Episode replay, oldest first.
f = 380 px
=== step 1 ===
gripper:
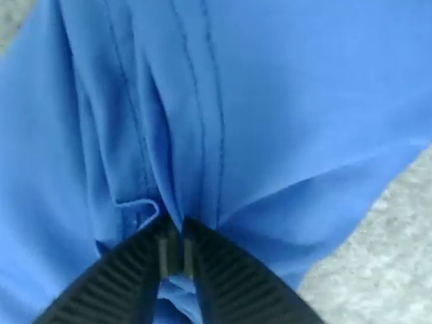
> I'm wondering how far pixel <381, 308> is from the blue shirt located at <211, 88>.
11.2cm
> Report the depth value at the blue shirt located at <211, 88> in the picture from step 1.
10.7cm
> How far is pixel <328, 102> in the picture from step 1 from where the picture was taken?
10.8cm
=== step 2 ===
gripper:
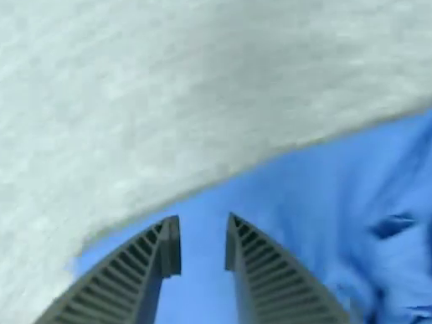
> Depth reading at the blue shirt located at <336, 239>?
24.3cm
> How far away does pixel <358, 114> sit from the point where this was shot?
24.9cm
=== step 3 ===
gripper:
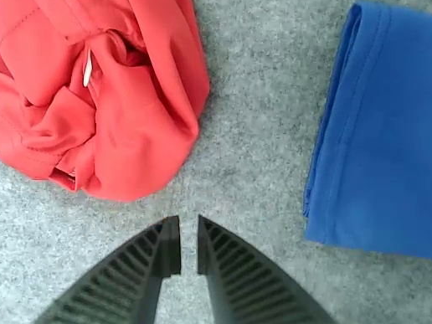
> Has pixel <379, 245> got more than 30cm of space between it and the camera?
No
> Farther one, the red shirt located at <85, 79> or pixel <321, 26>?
Pixel <321, 26>
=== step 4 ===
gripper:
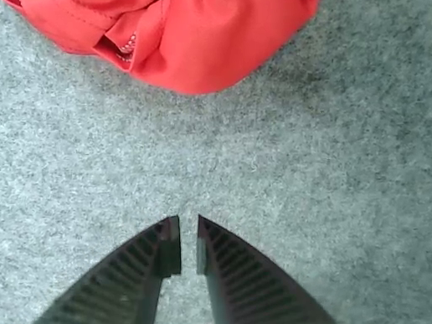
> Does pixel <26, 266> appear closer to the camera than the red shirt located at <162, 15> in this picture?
No
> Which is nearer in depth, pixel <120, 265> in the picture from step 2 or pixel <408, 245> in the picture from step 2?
Pixel <120, 265> in the picture from step 2
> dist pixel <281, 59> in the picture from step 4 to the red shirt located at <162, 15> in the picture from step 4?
7.1cm
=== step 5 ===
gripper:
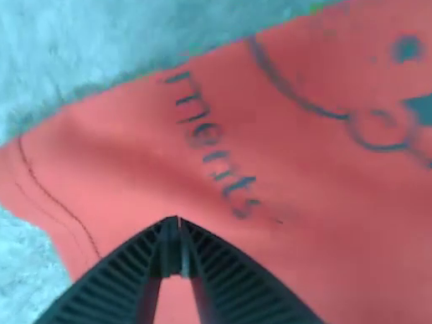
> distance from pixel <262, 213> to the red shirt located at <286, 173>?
2.0cm
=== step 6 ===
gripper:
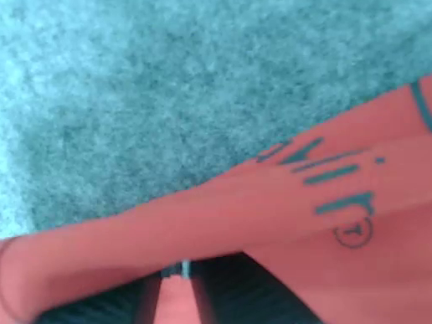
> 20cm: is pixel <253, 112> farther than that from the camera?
No
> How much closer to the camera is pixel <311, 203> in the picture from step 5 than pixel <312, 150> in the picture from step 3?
9.4cm
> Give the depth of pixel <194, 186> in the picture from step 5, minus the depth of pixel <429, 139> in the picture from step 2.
-8.4cm
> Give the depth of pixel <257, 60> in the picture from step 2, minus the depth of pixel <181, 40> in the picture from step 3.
5.7cm
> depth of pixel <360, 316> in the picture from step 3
26.2cm
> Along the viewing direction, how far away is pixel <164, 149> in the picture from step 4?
21.3cm
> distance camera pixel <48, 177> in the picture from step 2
25.4cm
